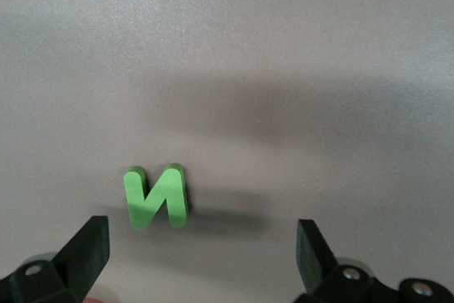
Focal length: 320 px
Query: What distance is the green letter from the camera at?
Result: 163 mm
Query: How much should the hand move in the plane at right angles to the fingers to point right at the green letter?
Result: 18 mm left and 23 mm up
